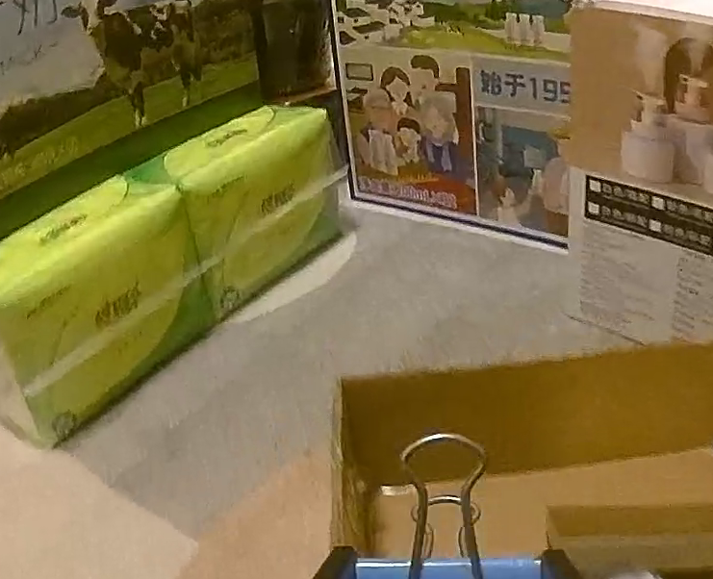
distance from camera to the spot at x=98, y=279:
0.355 m
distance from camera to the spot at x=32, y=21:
0.349 m
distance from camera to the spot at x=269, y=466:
0.324 m
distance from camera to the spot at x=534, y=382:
0.269 m
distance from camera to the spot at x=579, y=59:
0.320 m
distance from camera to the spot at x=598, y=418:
0.279 m
